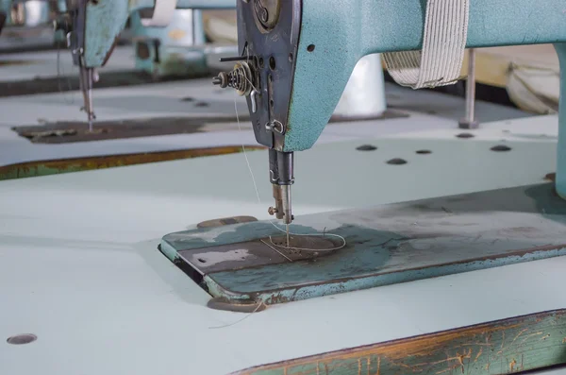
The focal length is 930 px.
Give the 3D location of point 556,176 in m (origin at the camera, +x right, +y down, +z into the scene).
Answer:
(0.50, -0.02, 1.72)

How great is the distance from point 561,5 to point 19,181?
3.86 feet

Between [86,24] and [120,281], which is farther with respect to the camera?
[86,24]

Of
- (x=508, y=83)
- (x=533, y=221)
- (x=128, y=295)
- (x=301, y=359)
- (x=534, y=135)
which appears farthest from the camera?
(x=508, y=83)

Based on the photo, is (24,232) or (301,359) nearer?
(301,359)

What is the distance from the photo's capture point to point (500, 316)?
3.81 ft

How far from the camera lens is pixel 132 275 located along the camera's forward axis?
1.37 meters

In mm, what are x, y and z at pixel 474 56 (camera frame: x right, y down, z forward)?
(524, -359, 2561)

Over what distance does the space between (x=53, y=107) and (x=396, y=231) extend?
1816 millimetres

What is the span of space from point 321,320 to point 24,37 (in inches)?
203

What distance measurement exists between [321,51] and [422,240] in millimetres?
353

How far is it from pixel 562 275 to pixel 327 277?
1.11ft

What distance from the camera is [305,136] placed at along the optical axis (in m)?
1.30

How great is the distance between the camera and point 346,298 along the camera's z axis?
1.25 meters

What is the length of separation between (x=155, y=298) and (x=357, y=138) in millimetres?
1287

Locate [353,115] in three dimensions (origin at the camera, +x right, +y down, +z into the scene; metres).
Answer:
(0.21, -0.21, 2.79)

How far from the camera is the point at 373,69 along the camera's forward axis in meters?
2.82

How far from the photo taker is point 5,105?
3078 millimetres

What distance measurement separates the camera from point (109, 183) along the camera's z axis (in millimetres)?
1984

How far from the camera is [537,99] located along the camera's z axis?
2830 millimetres

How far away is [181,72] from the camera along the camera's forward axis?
384cm

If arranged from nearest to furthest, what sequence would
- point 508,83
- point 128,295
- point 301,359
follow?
point 301,359
point 128,295
point 508,83
